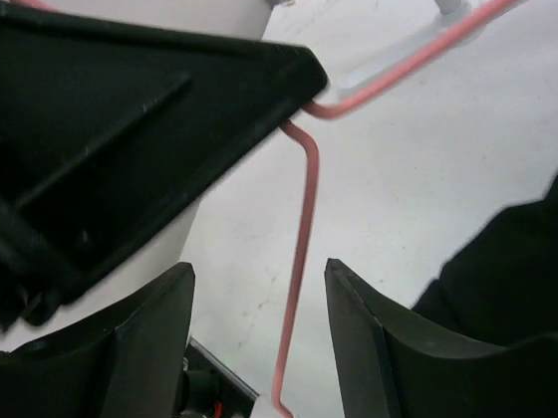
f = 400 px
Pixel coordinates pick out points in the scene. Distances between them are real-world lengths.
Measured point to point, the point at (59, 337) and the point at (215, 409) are 59.0 centimeters apart.
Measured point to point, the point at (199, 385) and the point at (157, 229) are 56.3 centimeters apart.
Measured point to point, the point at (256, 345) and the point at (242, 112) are 53.9 centimeters apart.
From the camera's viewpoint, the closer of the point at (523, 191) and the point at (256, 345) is the point at (523, 191).
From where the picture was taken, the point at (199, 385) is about 58.1 centimeters away.
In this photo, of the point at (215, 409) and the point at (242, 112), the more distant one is the point at (215, 409).
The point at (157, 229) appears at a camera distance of 9.0 centimeters.
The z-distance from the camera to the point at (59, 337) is 7.9 centimeters.
